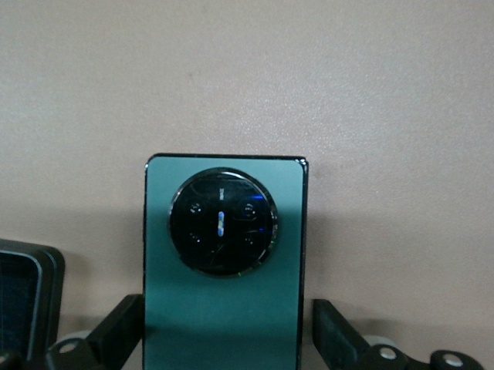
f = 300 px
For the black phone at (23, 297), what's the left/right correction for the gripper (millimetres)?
Just about 90 mm left.
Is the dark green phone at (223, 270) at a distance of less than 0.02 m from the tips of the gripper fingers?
No.
